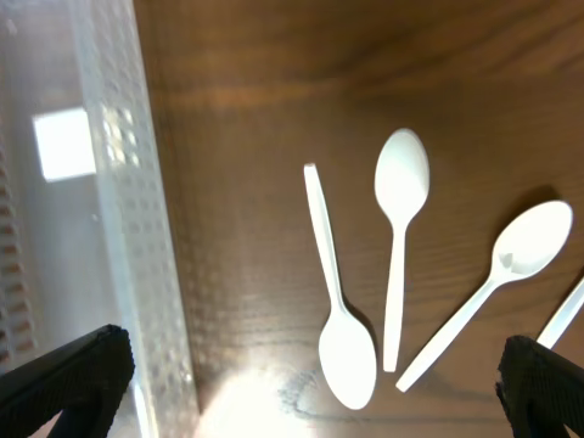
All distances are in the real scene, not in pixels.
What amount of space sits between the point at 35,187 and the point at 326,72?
0.23 m

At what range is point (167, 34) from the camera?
0.29 m

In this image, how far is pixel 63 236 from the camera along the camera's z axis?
29.4cm

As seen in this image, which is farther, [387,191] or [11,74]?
[11,74]

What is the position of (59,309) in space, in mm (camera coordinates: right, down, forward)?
(-170, 66, 296)

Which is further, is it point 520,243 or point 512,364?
point 520,243

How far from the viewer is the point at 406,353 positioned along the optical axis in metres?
0.28

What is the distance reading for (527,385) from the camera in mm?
84

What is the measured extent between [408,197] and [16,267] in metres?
0.28

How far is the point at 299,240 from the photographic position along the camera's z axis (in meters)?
0.28

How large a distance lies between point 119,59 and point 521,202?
303 millimetres

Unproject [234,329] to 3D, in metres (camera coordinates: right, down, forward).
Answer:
(-0.041, 0.079, 0.287)

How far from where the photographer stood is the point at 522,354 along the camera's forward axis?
0.09 metres

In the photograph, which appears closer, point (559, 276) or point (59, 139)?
point (559, 276)

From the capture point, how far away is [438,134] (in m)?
0.27

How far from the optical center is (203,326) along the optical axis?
0.950 feet

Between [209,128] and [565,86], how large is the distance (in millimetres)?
250
